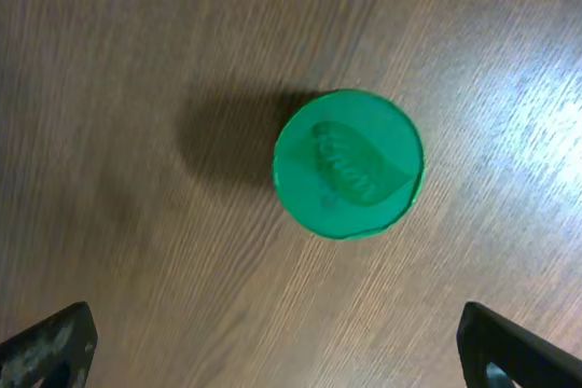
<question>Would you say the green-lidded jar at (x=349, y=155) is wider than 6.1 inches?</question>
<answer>No</answer>
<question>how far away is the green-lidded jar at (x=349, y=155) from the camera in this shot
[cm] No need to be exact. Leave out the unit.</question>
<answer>15</answer>
